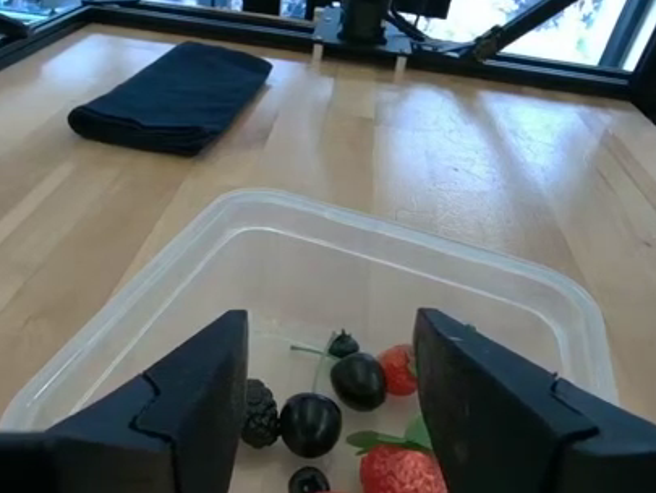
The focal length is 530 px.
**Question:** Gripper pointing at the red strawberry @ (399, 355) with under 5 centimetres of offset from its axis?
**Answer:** No

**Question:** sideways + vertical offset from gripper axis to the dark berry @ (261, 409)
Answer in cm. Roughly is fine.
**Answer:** left 2 / down 9

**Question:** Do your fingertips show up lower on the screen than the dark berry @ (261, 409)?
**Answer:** No

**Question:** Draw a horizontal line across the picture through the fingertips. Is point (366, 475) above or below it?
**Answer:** Below

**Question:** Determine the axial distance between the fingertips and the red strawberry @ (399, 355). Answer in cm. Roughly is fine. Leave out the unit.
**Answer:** 13

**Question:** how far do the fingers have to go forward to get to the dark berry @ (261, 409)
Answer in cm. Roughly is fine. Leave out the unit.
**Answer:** 9

